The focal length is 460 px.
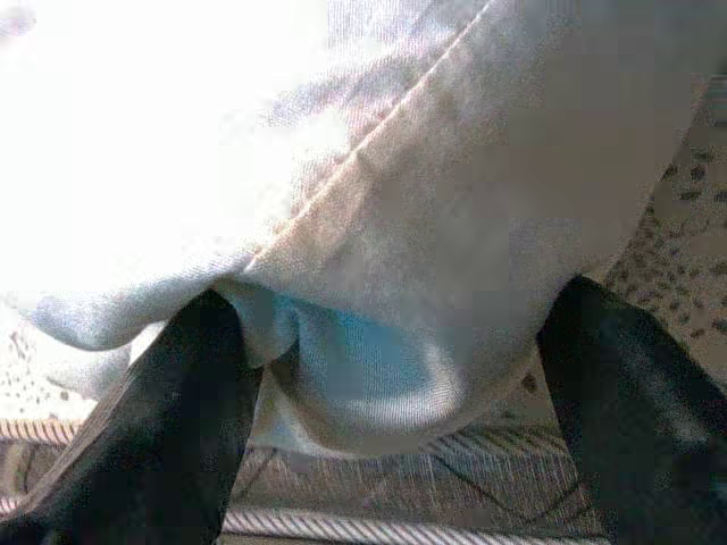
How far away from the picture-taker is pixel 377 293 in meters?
0.07

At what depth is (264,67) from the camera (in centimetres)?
7.3

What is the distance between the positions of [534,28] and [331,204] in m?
0.04

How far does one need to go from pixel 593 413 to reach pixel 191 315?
0.214 feet

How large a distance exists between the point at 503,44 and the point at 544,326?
52 mm

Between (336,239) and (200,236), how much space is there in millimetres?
19

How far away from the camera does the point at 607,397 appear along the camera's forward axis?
0.234 feet

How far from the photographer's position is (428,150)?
0.07m

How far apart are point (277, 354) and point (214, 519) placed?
0.089ft

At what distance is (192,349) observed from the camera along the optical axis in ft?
0.21

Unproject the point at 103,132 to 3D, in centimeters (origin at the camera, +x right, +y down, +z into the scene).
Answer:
(-4.5, -2.4, 8.1)

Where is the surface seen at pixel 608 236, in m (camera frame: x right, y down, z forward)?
(0.048, -0.006, 0.090)

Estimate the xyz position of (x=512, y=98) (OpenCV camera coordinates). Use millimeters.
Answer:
(23, -26, 71)

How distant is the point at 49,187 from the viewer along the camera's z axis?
80mm

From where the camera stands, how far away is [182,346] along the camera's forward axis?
0.06 meters

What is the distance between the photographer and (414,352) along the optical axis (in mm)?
74

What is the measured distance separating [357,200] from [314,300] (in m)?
0.01

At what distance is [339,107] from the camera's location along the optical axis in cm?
6.8
